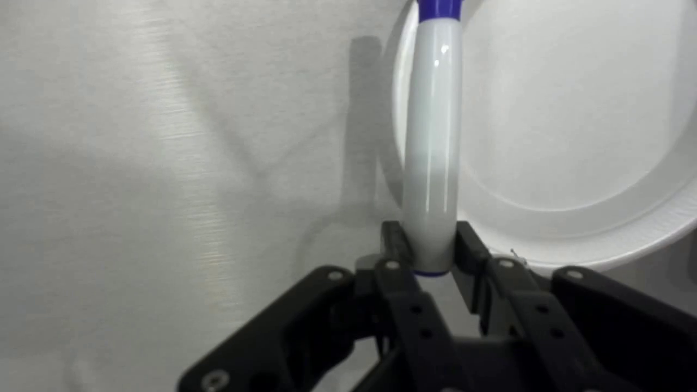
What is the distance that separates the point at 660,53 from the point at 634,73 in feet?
0.057

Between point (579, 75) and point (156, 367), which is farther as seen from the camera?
point (156, 367)

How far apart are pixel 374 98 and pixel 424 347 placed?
0.178m

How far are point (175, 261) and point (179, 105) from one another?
10.4cm

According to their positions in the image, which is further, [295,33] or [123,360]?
[123,360]

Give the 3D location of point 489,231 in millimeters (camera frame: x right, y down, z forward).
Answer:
(91, 22, 263)

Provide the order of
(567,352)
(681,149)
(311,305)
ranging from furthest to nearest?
(681,149)
(311,305)
(567,352)

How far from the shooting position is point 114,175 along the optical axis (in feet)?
0.809

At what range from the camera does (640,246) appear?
255 millimetres

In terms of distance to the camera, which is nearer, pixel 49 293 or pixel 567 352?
pixel 567 352

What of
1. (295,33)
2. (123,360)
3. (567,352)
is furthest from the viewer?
(123,360)

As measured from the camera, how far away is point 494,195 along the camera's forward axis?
0.262 metres

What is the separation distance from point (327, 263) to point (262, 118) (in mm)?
105

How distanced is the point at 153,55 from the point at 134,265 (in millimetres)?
137

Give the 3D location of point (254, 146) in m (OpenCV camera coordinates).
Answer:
(-0.059, -0.032, 0.245)

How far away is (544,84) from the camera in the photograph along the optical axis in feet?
0.788

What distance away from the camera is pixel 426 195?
0.157 m

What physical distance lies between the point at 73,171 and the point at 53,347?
0.447 ft

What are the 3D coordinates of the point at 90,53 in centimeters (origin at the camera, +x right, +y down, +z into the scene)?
(-14.6, -8.1, 22.4)

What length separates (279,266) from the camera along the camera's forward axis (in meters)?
0.273

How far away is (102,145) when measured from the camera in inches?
9.47

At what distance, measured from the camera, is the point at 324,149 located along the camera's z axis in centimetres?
24.7

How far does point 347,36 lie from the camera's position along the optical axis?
0.743 feet
